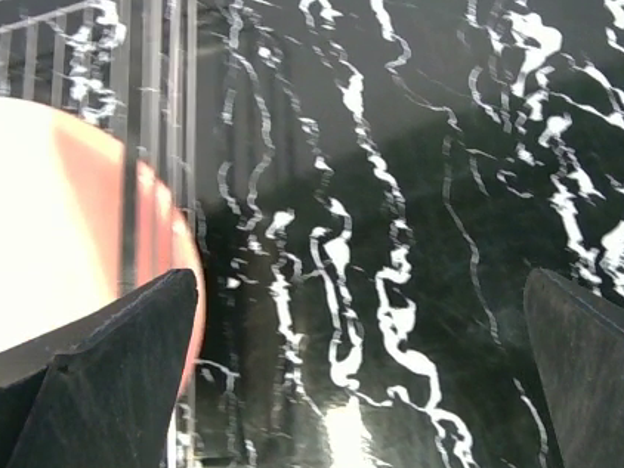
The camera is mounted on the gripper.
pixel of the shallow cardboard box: No shallow cardboard box in view
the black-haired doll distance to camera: Not in this picture
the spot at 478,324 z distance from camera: 34 centimeters
